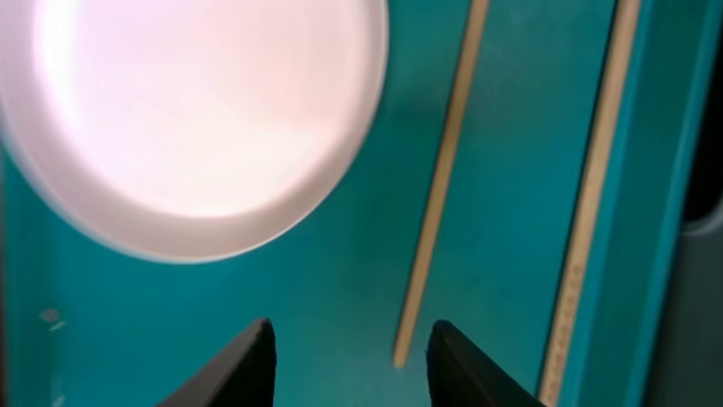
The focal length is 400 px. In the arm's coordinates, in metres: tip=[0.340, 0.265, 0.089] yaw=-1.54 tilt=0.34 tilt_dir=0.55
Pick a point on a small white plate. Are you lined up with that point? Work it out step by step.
Small white plate: at (182, 85)
Where the gripper would land: (384, 244)
Error right in the image ≈ -0.095 m
Error up in the image ≈ 0.071 m
Image right, in the arm's axes = (cos(yaw), sin(yaw)) = (cos(-1.54), sin(-1.54)) = (0.031, -1.000)
Image up, in the arm's axes = (-sin(yaw), cos(yaw)) = (1.000, 0.031)
Move = error right × image right + error up × image up = -0.095 × (0.031, -1.000) + 0.071 × (1.000, 0.031) = (0.068, 0.097) m
Goal = tip + move = (0.340, 0.265) + (0.068, 0.097) = (0.408, 0.362) m
Distance to move = √(0.068² + 0.097²) = 0.118 m
Lined up (within 0.02 m)? 0.118 ≥ 0.02, so no
